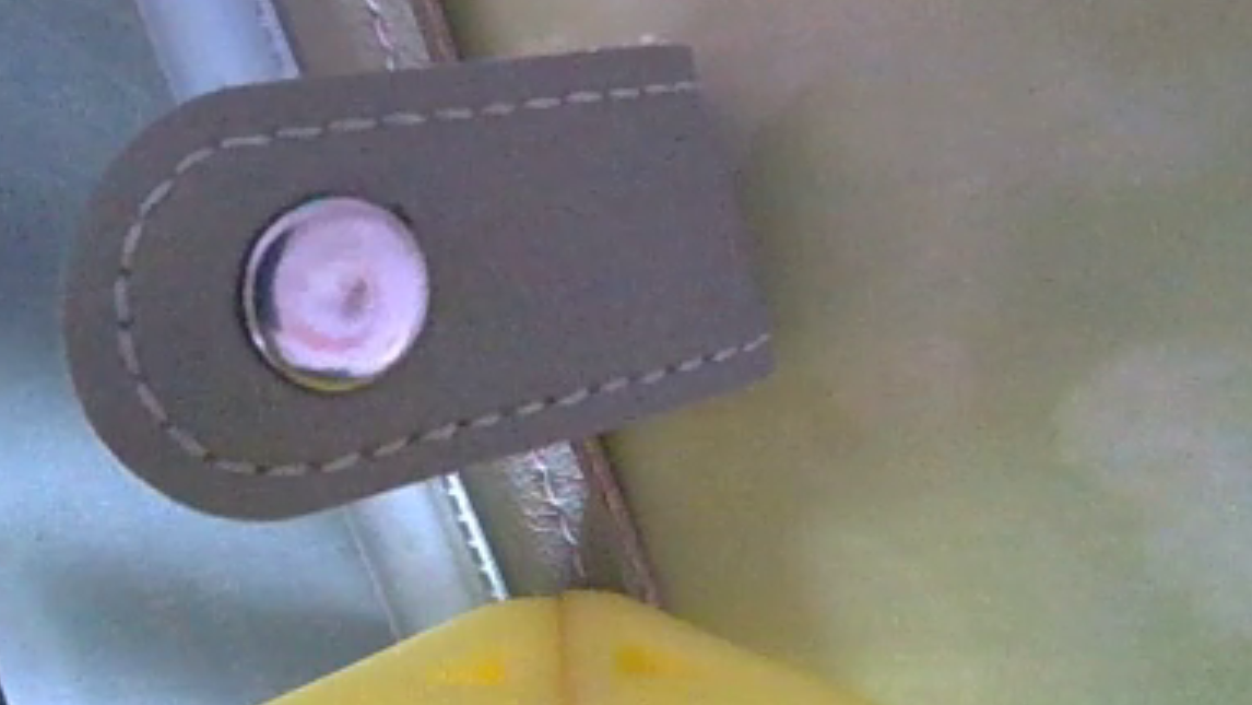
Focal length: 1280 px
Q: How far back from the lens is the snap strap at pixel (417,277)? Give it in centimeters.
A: 6.6 cm
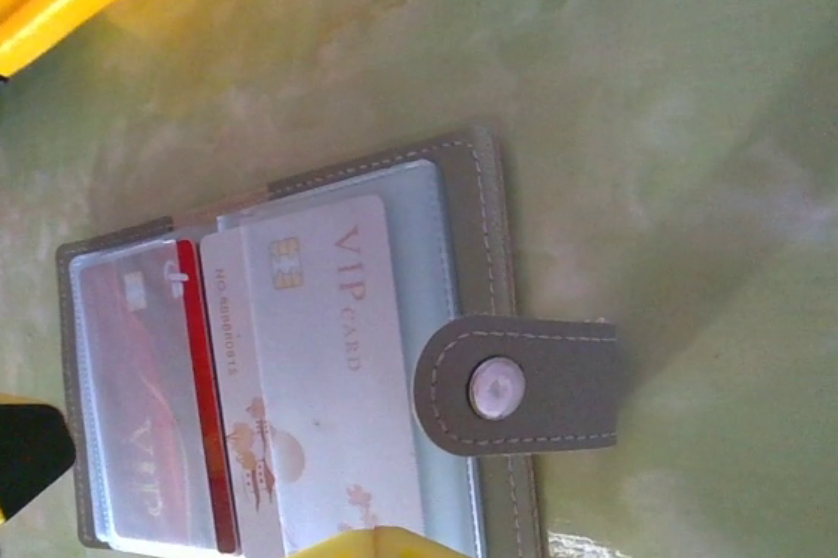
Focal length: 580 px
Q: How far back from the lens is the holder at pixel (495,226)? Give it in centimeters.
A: 11.6 cm
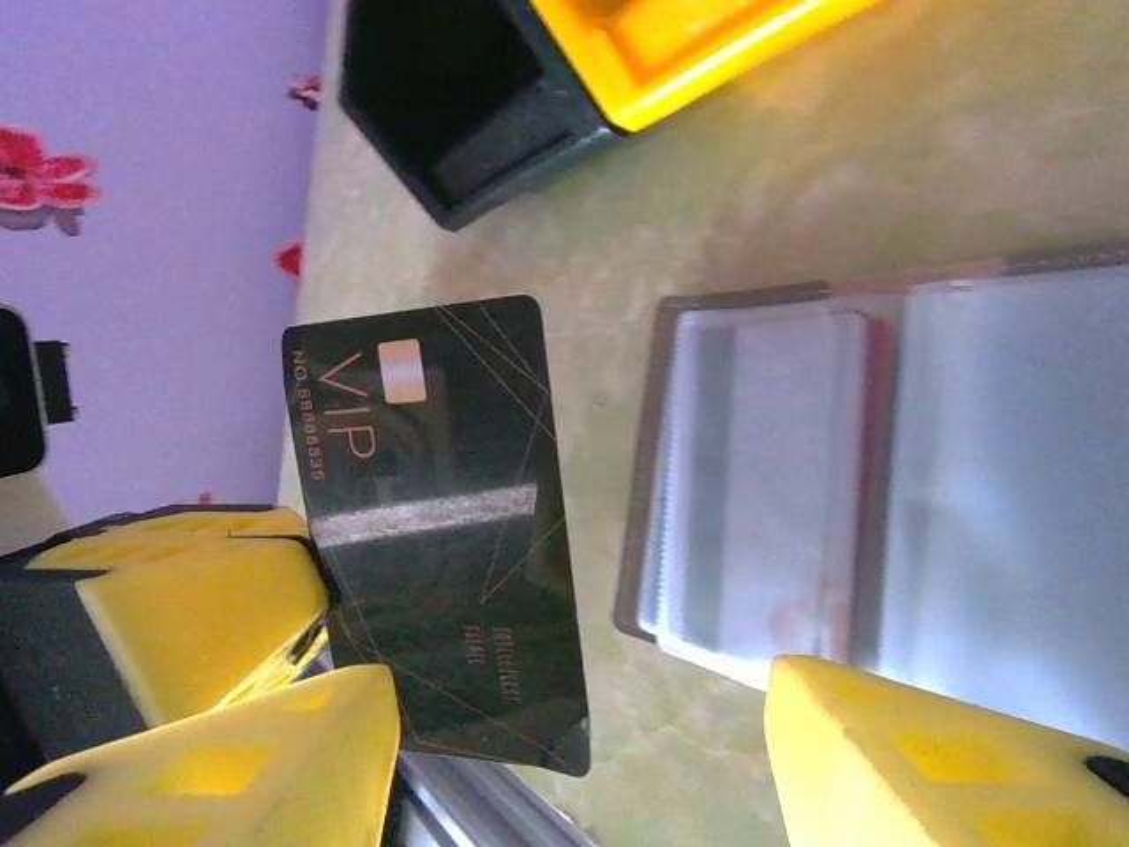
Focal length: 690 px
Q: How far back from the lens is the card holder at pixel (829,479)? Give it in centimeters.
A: 15.5 cm
